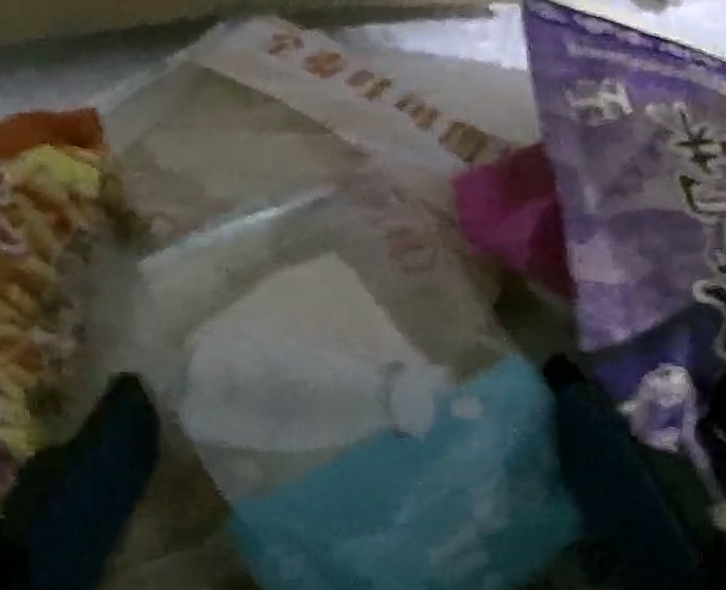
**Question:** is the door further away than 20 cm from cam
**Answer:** I'd need a view that shows the door, and this one doesn't.

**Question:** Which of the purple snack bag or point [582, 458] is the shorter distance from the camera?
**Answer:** point [582, 458]

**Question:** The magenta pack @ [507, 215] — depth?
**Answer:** Around 14.4 cm.

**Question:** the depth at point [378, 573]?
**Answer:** Around 9.4 cm.

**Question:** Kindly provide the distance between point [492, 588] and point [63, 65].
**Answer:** About 20.9 cm, straight-line.

